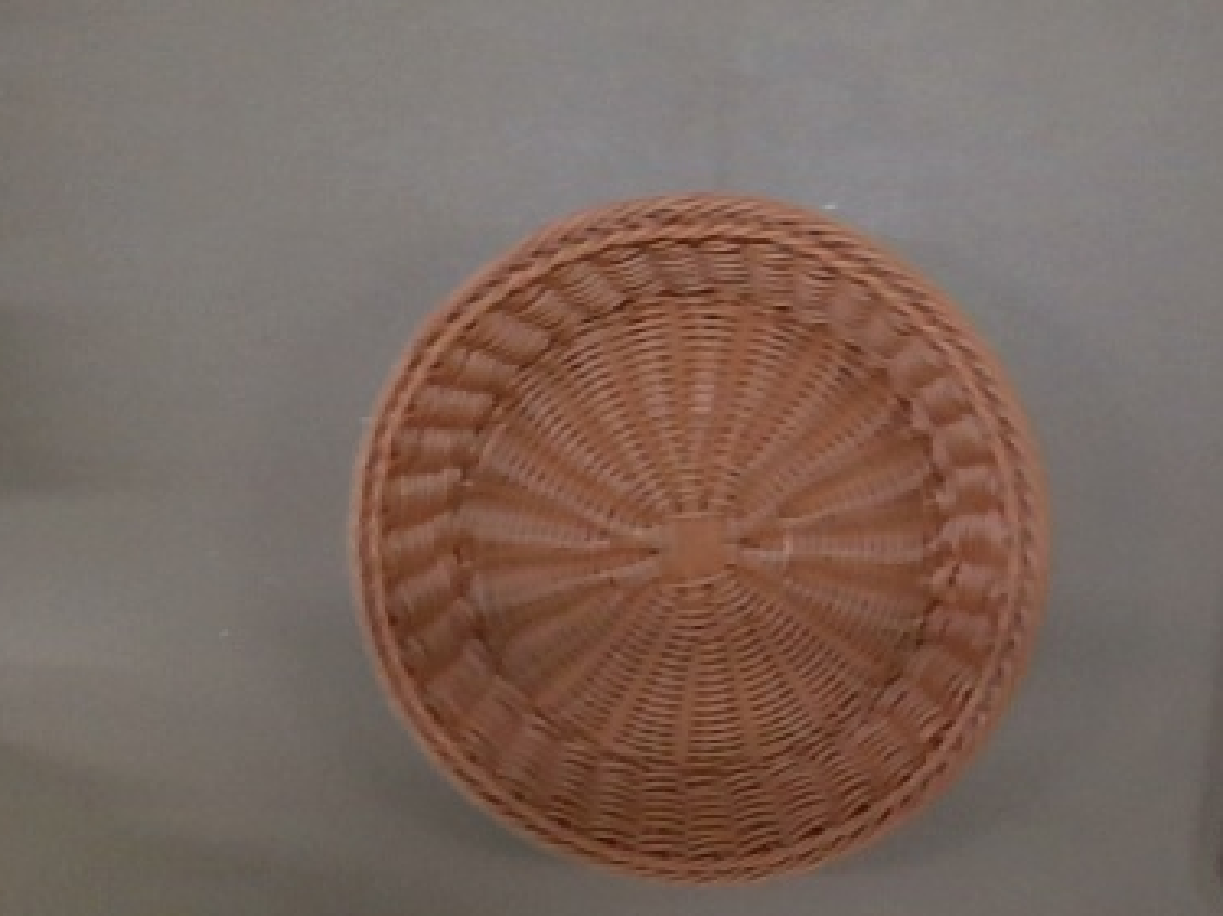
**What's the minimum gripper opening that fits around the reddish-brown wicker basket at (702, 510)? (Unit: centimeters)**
28.8 cm

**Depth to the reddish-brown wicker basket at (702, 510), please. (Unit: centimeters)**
57.0 cm

